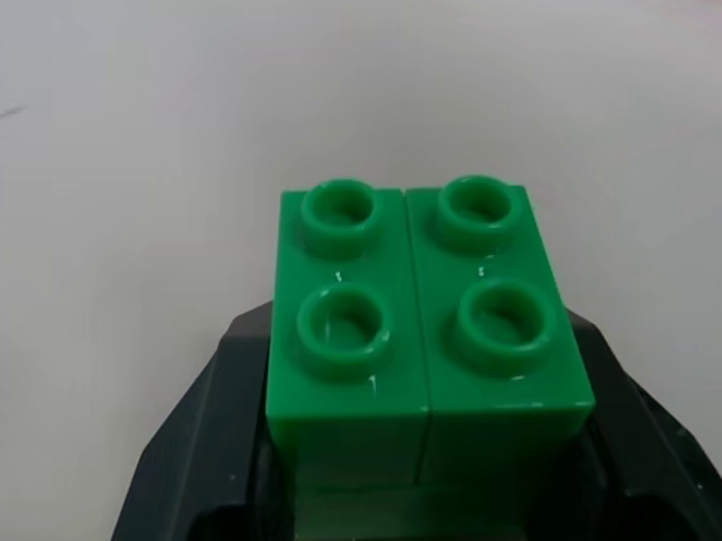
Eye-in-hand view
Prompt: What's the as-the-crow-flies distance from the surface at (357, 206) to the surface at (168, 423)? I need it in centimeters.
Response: roughly 3.5 centimeters

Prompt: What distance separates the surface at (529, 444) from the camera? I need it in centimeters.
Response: Depth: 6.6 centimeters.

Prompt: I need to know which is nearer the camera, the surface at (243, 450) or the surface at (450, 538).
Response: The surface at (243, 450) sits closer.

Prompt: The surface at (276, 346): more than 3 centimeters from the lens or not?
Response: Yes.

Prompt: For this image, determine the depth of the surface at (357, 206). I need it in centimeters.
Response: Its depth is about 7.7 centimeters.

